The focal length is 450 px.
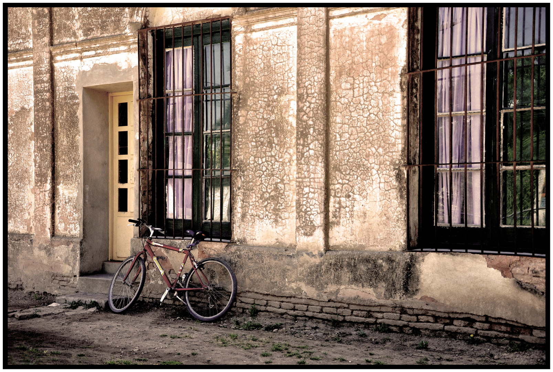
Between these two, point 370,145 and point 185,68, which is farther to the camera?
point 185,68

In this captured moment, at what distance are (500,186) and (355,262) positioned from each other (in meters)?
1.61

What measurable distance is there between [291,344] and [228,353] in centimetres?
62

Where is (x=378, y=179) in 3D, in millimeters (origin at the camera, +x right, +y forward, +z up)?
(1071, 4711, 63)

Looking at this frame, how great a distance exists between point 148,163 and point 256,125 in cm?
177

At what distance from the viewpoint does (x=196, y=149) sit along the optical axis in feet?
19.6

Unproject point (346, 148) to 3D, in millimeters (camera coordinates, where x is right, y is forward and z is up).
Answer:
(758, 4852, 403)

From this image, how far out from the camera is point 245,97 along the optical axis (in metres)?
5.39

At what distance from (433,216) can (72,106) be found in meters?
5.19

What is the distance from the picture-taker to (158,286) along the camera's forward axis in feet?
19.1

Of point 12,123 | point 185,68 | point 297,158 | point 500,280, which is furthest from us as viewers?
point 12,123

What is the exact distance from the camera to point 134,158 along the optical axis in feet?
20.0

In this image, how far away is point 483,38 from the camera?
14.4 ft

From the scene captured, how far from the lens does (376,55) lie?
474 cm

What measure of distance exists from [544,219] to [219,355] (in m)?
3.24

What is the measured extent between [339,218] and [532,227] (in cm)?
183

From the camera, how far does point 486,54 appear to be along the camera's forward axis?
14.7 ft

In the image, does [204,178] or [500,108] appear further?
[204,178]

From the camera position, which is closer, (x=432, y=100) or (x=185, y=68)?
(x=432, y=100)

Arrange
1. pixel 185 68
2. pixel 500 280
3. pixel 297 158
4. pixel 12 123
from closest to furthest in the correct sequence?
pixel 500 280
pixel 297 158
pixel 185 68
pixel 12 123

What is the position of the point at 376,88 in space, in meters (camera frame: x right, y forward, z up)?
(1.05, 4.73, 1.03)

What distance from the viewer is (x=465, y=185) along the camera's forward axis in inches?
172

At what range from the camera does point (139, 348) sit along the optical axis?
421 centimetres
